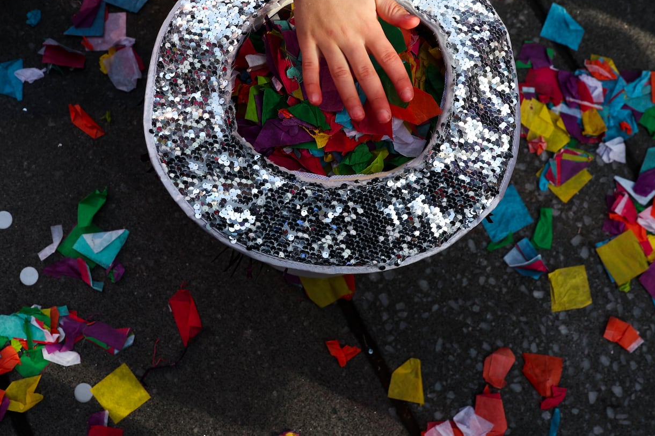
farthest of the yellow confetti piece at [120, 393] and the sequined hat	The yellow confetti piece.
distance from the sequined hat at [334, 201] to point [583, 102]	29 cm.
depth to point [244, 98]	67 cm.
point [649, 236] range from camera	80 cm.
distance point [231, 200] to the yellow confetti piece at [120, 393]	25 cm.
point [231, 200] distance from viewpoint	63 cm.
